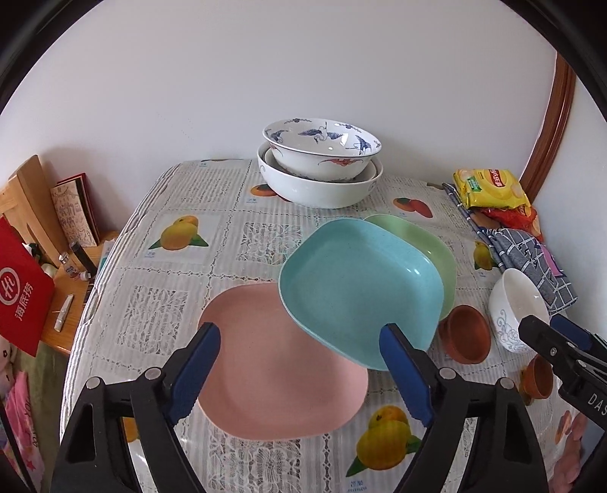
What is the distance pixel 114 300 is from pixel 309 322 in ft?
0.769

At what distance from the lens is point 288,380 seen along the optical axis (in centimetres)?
18.6

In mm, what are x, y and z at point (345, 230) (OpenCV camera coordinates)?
(48, -35, 240)

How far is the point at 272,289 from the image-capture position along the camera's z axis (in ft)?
0.737

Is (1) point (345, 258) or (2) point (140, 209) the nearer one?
(1) point (345, 258)

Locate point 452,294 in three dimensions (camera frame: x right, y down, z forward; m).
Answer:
(0.179, 0.036, 0.231)

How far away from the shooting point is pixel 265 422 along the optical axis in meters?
0.157

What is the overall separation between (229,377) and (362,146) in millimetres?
380

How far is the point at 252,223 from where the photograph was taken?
1.024 feet

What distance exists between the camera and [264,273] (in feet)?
0.855

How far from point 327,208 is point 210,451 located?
1.046ft

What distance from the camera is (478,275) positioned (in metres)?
0.291

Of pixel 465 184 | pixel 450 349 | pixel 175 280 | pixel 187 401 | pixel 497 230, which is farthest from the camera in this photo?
pixel 465 184

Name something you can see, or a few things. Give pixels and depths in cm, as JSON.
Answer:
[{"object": "green plate", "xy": [424, 242], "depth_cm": 29.0}, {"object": "bench", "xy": [213, 242], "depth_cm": 28.6}]

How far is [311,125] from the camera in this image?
0.370 meters

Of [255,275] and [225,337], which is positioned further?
[255,275]

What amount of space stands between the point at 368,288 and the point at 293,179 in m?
0.157

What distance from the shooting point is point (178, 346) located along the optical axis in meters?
0.197
